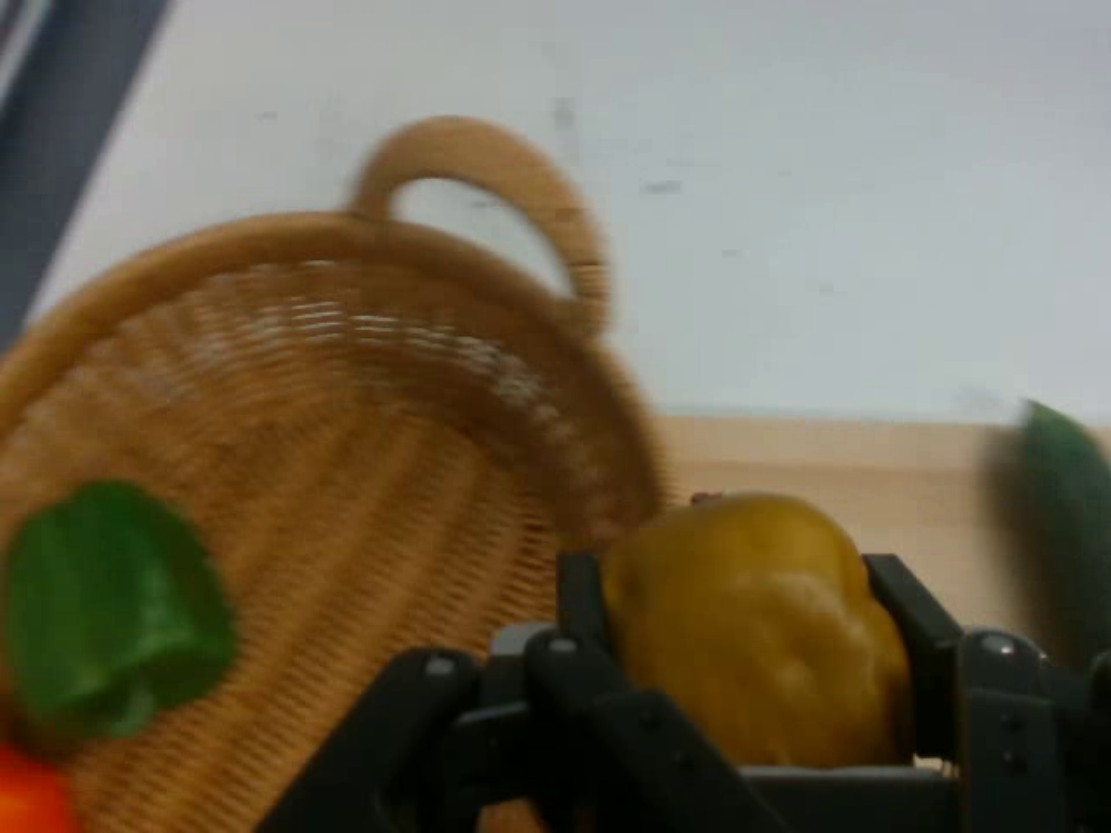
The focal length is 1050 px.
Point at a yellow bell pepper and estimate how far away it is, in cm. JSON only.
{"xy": [756, 627], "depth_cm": 14.6}
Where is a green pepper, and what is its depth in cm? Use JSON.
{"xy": [110, 608], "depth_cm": 35.0}
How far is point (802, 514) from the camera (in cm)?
16.2
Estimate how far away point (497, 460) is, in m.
0.433
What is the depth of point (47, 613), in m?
0.350
